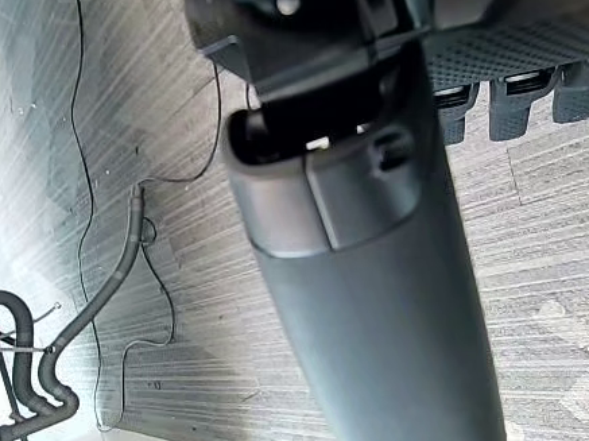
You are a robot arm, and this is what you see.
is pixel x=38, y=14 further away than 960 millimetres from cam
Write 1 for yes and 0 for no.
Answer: 1
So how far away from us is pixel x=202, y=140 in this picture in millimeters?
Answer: 932
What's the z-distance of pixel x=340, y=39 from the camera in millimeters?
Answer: 51
